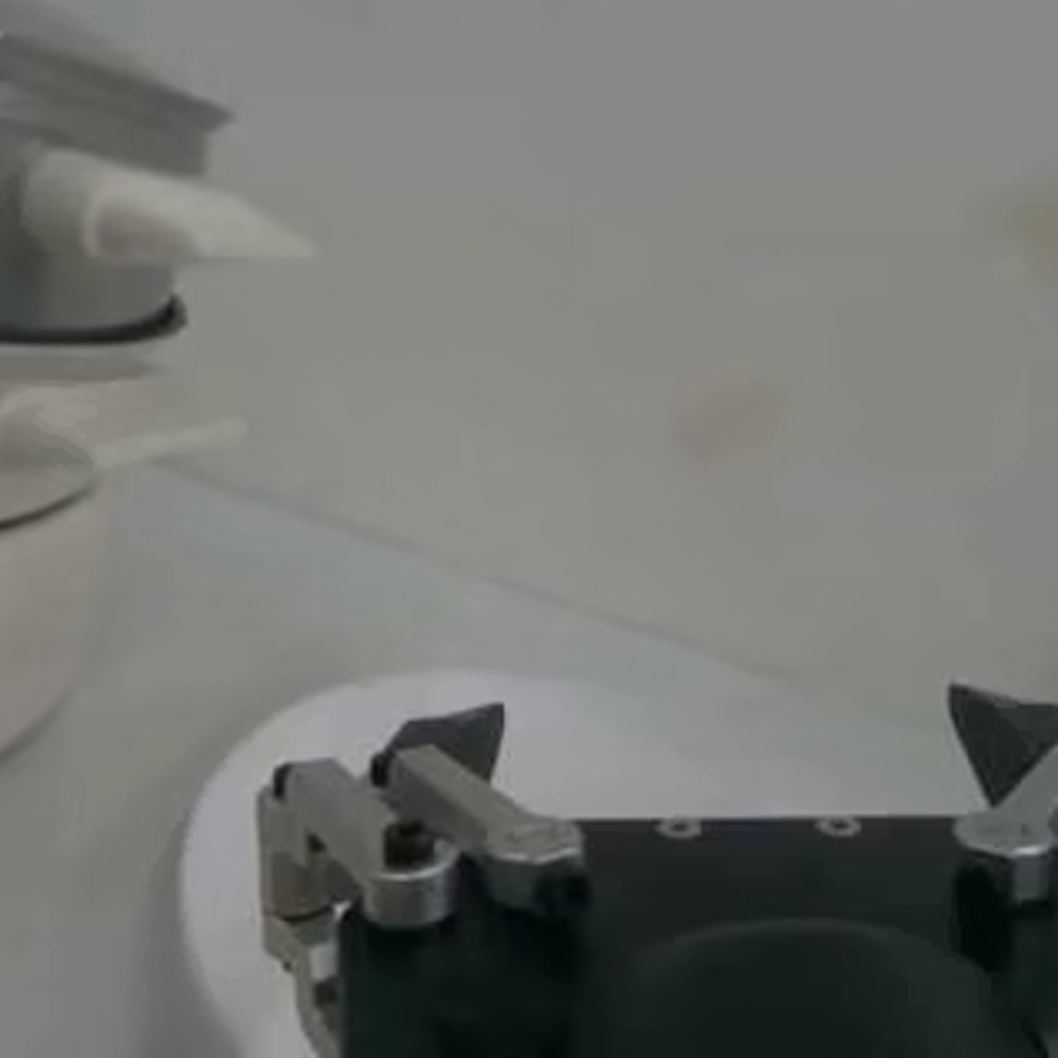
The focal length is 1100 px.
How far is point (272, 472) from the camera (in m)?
0.662
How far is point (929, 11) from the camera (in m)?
0.624
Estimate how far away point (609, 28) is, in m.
0.625
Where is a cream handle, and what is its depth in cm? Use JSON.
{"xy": [108, 211], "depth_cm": 26.9}
